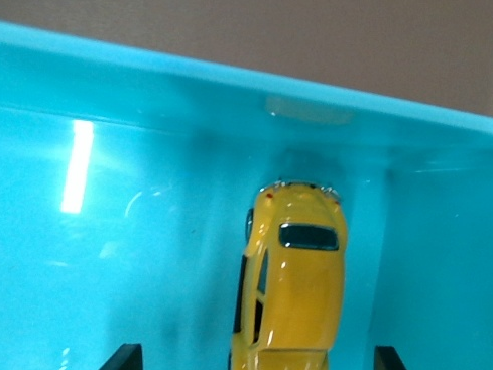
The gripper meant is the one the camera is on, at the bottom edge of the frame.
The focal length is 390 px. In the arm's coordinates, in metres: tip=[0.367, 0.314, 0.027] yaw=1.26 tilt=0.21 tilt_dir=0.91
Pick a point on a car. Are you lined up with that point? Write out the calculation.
Car: at (288, 309)
Spot straight below the gripper: (259, 353)
Offset right in the picture ~ 0.010 m
Offset up in the picture ~ 0.024 m
Picture right, in the arm's axes = (cos(yaw), sin(yaw)) = (cos(1.26), sin(1.26)) = (0.306, 0.952)
Picture up, in the arm's axes = (-sin(yaw), cos(yaw)) = (-0.952, 0.306)
Move = offset right * picture right + offset up * picture up = 0.010 * (0.306, 0.952) + 0.024 * (-0.952, 0.306) = (-0.020, 0.017) m
Target = tip + move = (0.367, 0.314) + (-0.020, 0.017) = (0.347, 0.331) m
Length of the move = sqrt((-0.020)**2 + 0.017**2) = 0.026 m
Lined up (within 0.02 m)? 0.026 >= 0.02, so no
